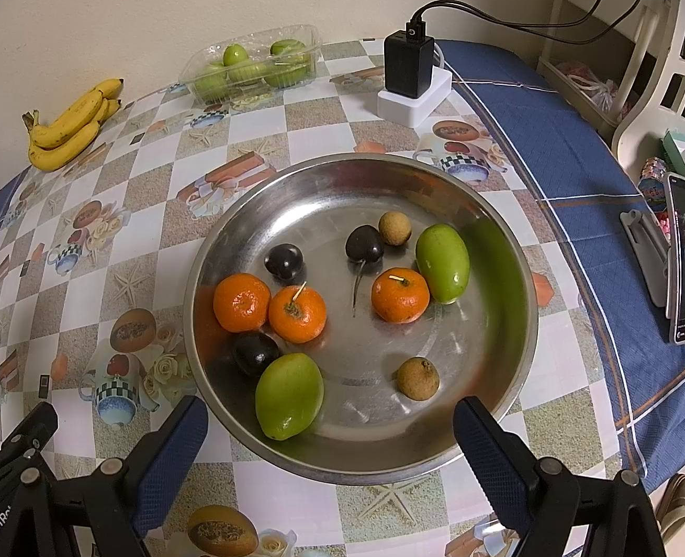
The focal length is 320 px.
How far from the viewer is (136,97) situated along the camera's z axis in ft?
1.390

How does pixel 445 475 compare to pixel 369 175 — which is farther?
pixel 369 175

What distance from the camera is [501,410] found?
0.504 feet

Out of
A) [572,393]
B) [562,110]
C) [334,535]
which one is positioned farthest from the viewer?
[562,110]

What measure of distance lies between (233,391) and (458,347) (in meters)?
0.149

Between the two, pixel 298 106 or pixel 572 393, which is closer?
pixel 572 393

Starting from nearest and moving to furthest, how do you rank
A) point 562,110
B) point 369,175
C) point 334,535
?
point 334,535
point 369,175
point 562,110

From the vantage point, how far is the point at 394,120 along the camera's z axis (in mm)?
311

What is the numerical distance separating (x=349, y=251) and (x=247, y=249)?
78 mm

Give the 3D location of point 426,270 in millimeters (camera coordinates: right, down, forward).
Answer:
(54, -6, 203)

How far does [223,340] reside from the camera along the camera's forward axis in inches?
7.95

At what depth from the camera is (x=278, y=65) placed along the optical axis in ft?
1.059

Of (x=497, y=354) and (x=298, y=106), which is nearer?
(x=497, y=354)

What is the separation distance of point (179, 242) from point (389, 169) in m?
0.190

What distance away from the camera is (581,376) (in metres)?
0.183

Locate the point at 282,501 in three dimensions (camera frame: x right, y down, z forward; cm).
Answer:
(-3.6, 13.7, 16.1)

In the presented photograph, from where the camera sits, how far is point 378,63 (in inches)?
15.26

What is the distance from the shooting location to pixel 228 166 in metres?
0.297

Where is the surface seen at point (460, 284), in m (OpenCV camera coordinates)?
(0.075, 0.003, 0.195)

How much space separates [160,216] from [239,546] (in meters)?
0.293

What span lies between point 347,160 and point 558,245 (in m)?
0.194

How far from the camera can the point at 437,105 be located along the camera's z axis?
0.322 m

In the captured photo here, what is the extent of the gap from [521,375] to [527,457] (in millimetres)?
109
